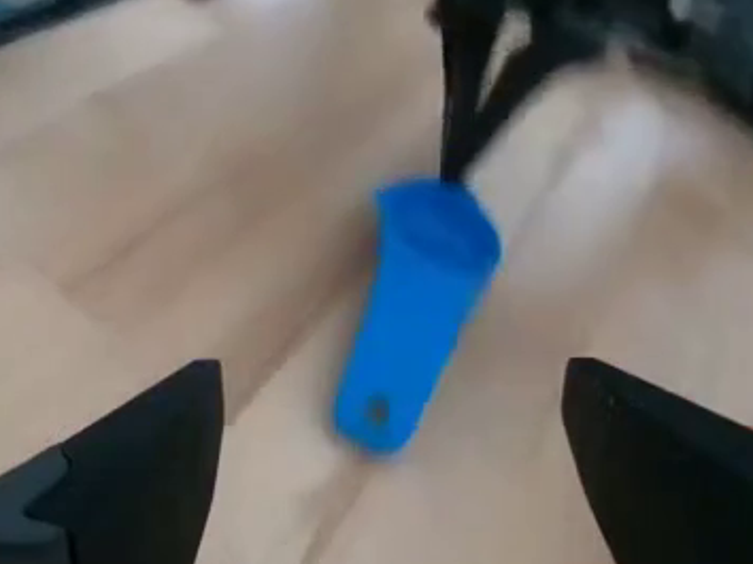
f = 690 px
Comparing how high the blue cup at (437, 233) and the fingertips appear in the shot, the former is higher.
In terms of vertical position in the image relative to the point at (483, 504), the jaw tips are further up.
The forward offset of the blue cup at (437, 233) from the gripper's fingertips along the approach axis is 17.3 centimeters.
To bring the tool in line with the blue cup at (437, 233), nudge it right.
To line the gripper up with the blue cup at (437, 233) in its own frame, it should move 3.5 centimeters to the right and 2.9 centimeters down.
